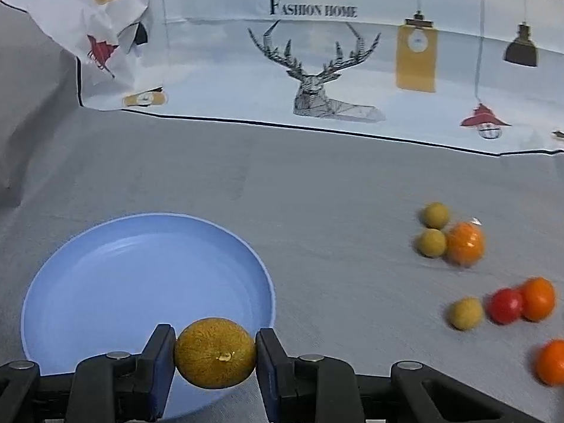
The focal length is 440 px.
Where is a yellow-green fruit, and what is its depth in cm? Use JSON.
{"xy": [215, 353], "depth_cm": 12.5}
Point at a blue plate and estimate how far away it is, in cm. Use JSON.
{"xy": [133, 273], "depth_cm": 37.1}
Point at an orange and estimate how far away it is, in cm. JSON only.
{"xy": [538, 291], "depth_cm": 30.3}
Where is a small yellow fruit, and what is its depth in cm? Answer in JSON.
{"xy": [432, 243], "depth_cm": 36.8}
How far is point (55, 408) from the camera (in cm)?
8.7
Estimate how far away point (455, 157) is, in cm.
47.5
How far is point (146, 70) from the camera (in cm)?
66.4
